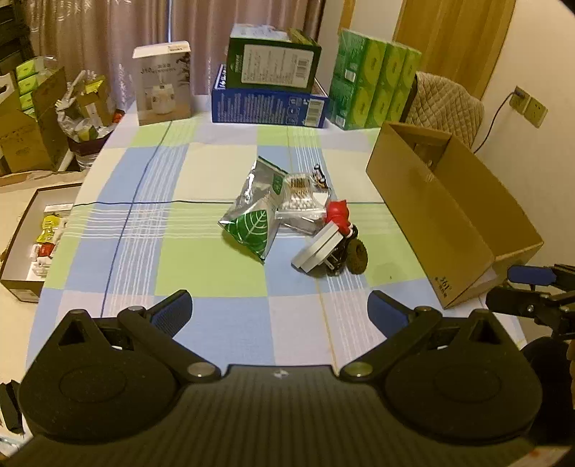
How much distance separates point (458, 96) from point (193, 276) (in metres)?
1.03

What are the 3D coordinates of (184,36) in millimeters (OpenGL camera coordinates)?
(-543, 1078, -1155)

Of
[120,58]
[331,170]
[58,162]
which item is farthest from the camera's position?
[120,58]

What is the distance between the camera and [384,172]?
493 millimetres

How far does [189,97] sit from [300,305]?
534mm

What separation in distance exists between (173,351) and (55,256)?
411mm

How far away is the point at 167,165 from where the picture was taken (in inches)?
19.10

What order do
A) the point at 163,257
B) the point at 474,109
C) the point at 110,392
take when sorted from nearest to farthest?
the point at 110,392, the point at 163,257, the point at 474,109

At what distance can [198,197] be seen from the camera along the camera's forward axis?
44.2 centimetres

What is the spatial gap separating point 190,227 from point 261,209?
0.374 ft

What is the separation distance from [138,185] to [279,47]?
40.8cm

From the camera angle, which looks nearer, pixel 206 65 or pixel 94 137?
pixel 94 137

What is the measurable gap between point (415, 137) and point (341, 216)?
0.922ft

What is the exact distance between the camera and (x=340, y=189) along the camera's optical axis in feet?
1.68

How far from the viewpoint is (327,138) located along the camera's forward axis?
0.63 meters

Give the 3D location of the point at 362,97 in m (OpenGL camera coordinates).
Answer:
(0.211, 0.338, -0.617)

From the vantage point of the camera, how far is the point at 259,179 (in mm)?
437

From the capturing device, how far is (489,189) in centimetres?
43.3

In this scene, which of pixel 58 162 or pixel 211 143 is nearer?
pixel 211 143

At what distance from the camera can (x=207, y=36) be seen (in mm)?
1197

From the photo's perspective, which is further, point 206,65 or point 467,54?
point 206,65

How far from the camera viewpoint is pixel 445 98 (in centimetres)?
74.6

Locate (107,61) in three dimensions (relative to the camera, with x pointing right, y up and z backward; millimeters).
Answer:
(-1040, 1003, -1131)
